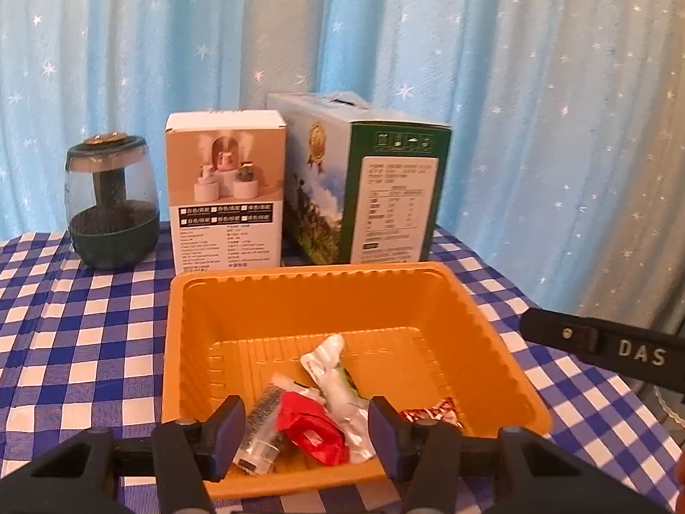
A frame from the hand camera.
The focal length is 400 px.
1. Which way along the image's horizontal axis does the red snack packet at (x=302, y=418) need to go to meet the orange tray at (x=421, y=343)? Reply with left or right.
right
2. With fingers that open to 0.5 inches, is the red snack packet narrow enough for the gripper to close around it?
no
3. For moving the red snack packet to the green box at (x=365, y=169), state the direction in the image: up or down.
up
